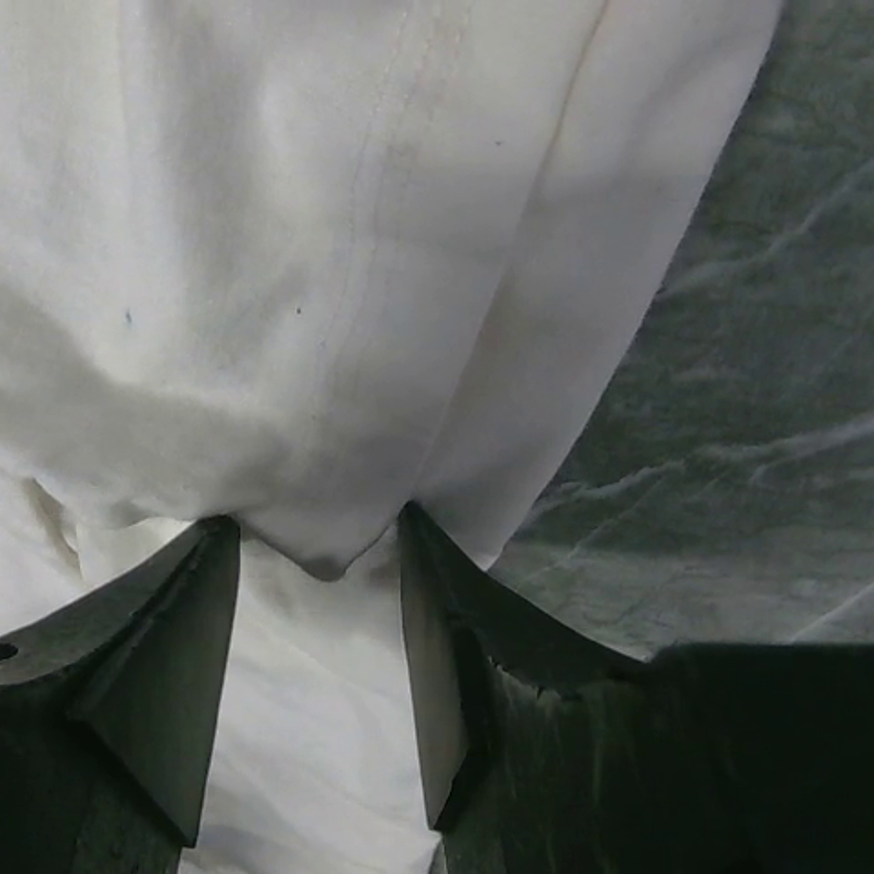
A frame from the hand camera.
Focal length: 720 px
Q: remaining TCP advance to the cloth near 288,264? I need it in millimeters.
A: Looks like 11 millimeters.
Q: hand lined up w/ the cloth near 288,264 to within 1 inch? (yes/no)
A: no
